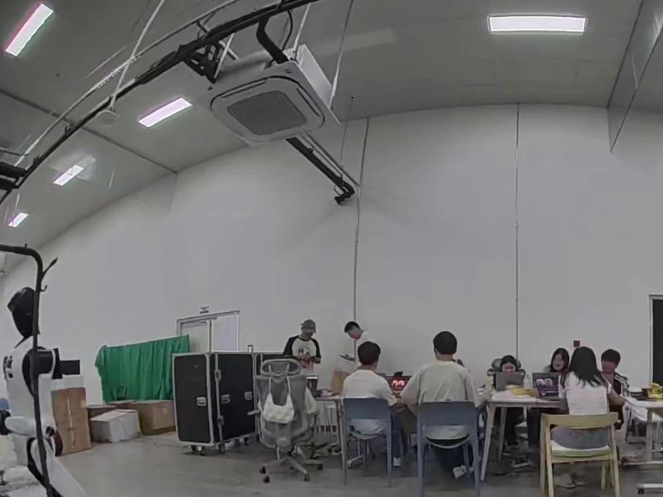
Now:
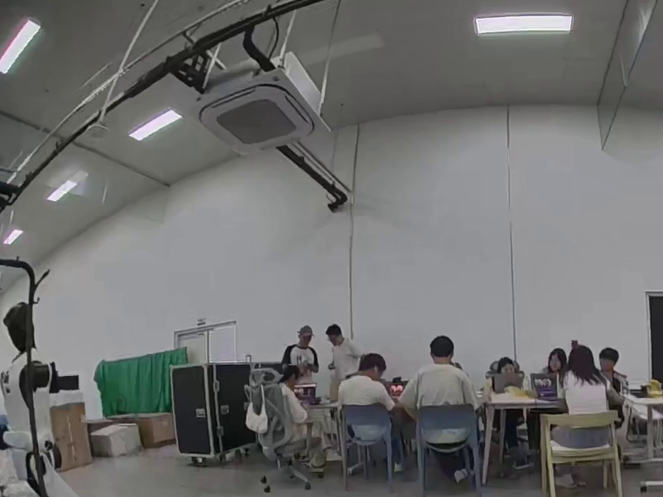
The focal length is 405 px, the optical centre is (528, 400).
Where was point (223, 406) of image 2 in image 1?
[224, 395]
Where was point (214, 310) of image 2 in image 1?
[218, 299]
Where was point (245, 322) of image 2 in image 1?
[248, 312]
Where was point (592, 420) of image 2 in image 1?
[592, 421]
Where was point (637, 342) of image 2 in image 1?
[639, 345]
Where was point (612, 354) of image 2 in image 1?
[613, 355]
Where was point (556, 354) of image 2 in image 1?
[559, 354]
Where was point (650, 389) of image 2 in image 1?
[651, 392]
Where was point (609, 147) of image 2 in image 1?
[617, 149]
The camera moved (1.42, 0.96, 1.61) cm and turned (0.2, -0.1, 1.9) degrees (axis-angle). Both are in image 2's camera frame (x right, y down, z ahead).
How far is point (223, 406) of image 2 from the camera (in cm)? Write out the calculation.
In image 1: (224, 395)
Lens distortion: too large to triangulate
Depth: about 424.2 cm
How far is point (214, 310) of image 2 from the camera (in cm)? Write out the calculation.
In image 1: (218, 299)
Lens distortion: too large to triangulate
Depth: about 584.3 cm
